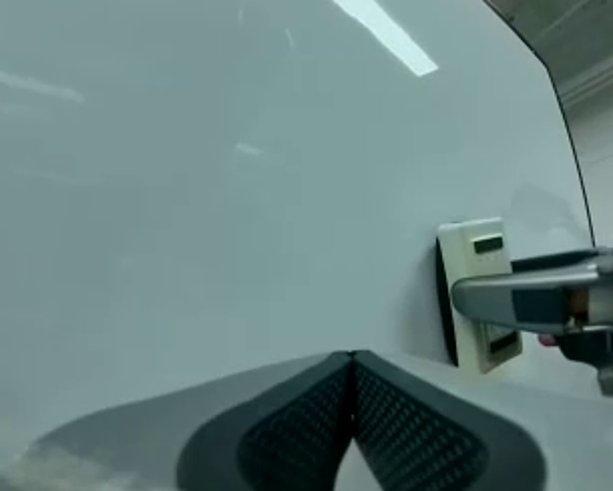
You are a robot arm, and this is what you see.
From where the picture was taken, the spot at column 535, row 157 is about 414 mm away.
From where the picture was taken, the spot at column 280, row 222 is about 190 mm away.
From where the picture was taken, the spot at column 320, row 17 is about 223 mm away.
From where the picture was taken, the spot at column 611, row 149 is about 1734 mm away.
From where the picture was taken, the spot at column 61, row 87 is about 130 mm away.
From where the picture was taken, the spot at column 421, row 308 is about 240 mm away.
